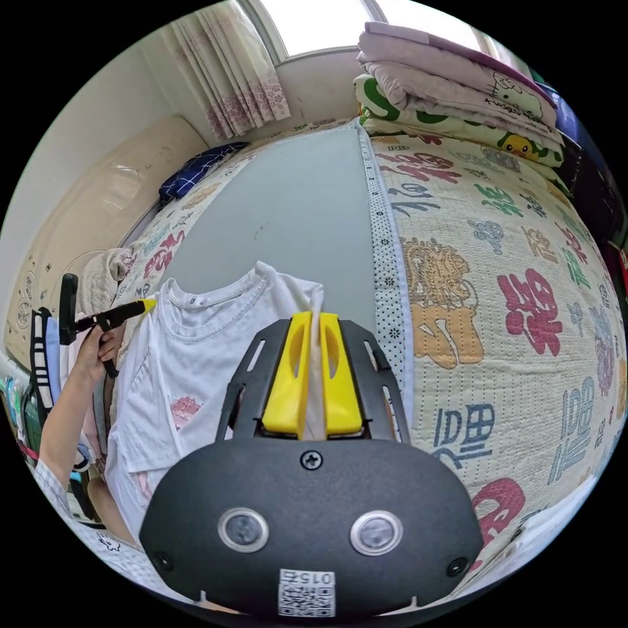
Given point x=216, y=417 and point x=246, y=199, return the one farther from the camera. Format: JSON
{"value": "point x=246, y=199"}
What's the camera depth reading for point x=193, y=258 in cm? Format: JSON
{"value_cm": 41.8}
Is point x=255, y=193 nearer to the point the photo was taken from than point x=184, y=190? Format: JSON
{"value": true}
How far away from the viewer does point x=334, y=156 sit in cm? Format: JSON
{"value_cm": 49.8}
